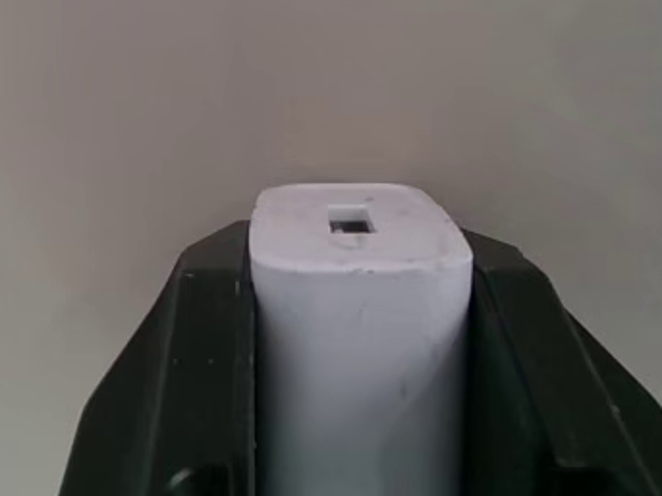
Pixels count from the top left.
> If you measured from the camera, would the surface at (377, 64) or the surface at (547, 450) be closer?
[A] the surface at (377, 64)
[B] the surface at (547, 450)
[B]
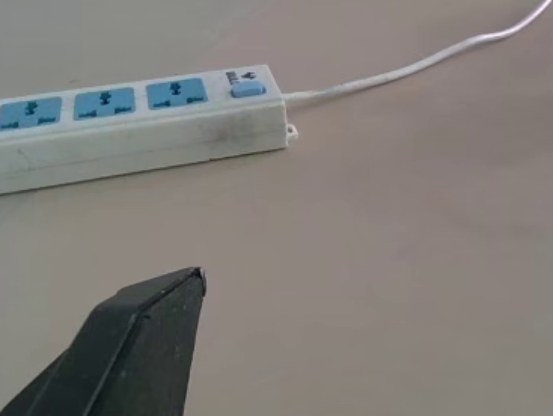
> If you measured from the camera, would the surface at (369, 204) or the surface at (59, 383) be closer?
[A] the surface at (59, 383)
[B] the surface at (369, 204)
[A]
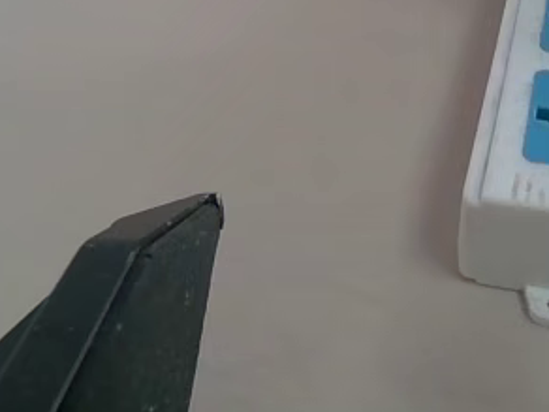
> If you measured from the camera, would the surface at (235, 119) or the surface at (363, 396) be closer?
[A] the surface at (235, 119)
[B] the surface at (363, 396)
[B]
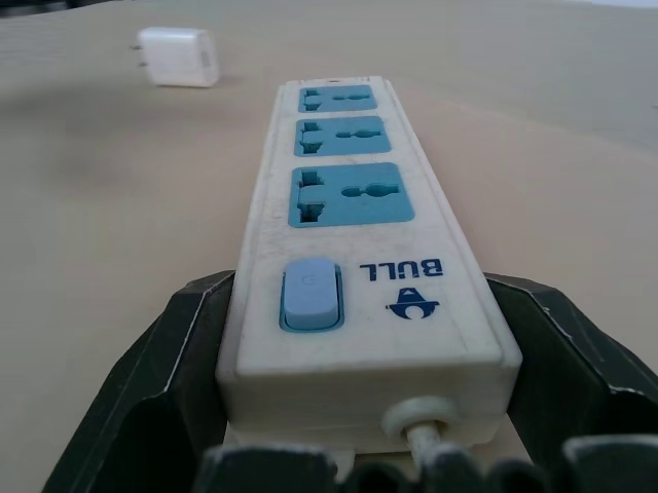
> If you measured from the camera, would the surface at (472, 394) or the surface at (318, 231) be closer?
[A] the surface at (318, 231)
[B] the surface at (472, 394)
[B]
